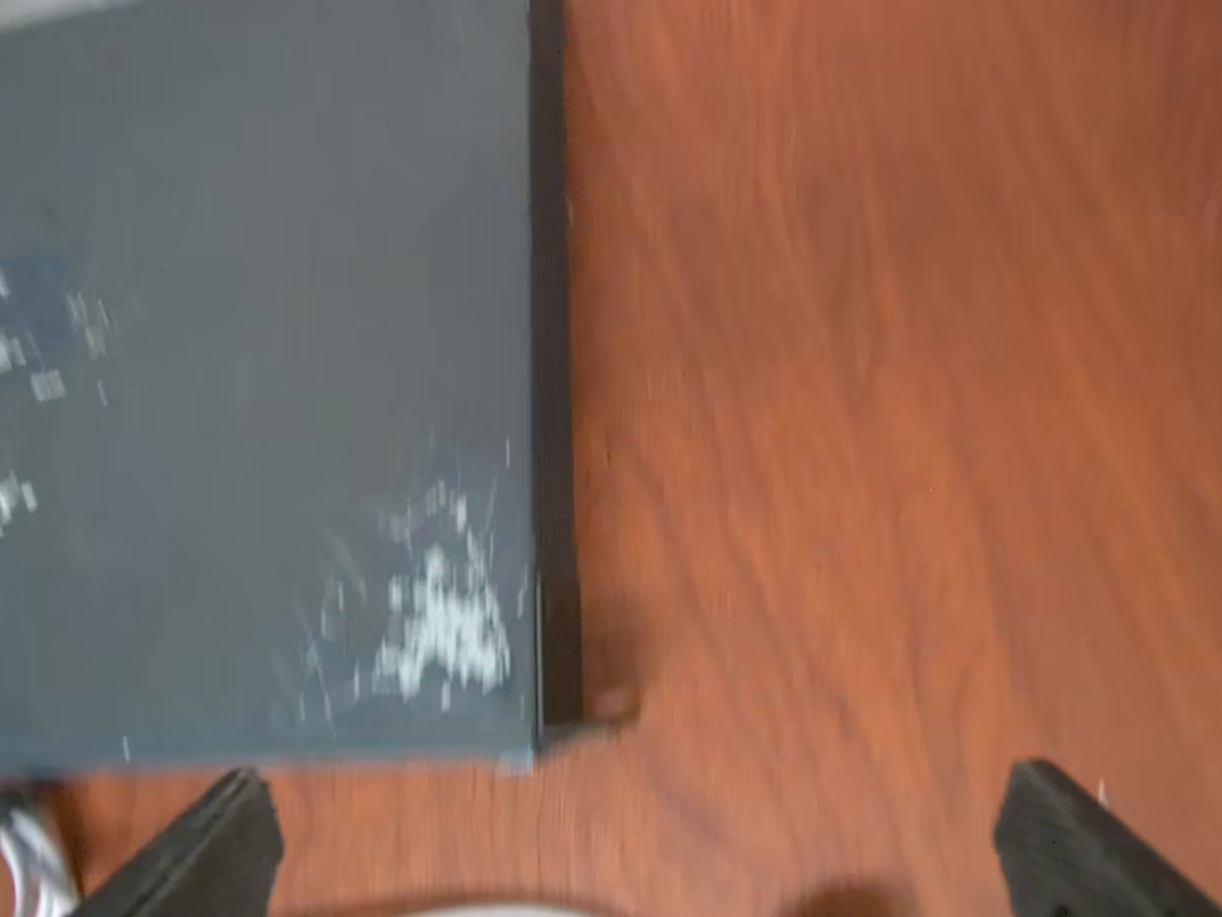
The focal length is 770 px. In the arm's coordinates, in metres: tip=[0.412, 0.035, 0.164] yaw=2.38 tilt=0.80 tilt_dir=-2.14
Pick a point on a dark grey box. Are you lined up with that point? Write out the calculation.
Dark grey box: at (76, 345)
Spot straight below the gripper: (747, 717)
Offset right in the image ~ -0.238 m
Offset up in the image ~ 0.115 m
Image right, in the arm's axes = (cos(yaw), sin(yaw)) = (cos(2.38), sin(2.38)) = (-0.724, 0.690)
Image up, in the arm's axes = (-sin(yaw), cos(yaw)) = (-0.690, -0.724)
Move = offset right * image right + offset up * image up = -0.238 * (-0.724, 0.690) + 0.115 * (-0.690, -0.724) = (0.093, -0.247) m
New position = tip + move = (0.412, 0.035) + (0.093, -0.247) = (0.505, -0.212) m
Distance to move = sqrt(0.093**2 + (-0.247)**2) = 0.264 m
Lined up (within 0.02 m)? 0.264 >= 0.02, so no
